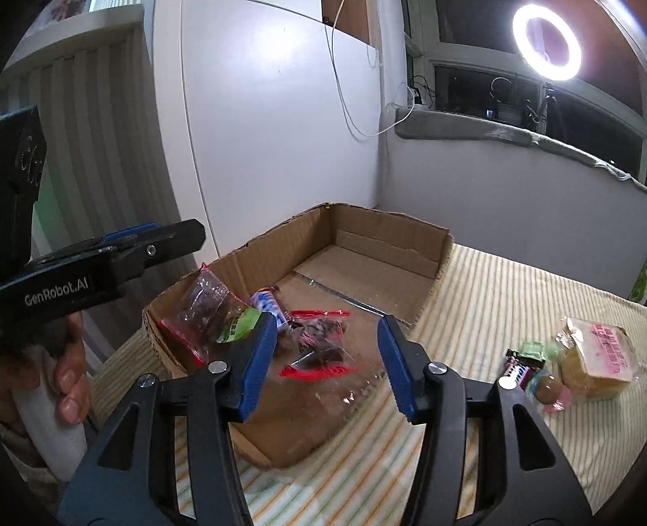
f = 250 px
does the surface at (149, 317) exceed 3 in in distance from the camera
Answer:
Yes.
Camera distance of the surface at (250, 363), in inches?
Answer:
2.8
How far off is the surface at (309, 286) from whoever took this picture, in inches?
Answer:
10.6
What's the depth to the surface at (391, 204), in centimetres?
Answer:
80.1
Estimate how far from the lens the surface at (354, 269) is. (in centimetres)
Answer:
28.9
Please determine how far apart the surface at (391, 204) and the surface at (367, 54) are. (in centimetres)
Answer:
48.7
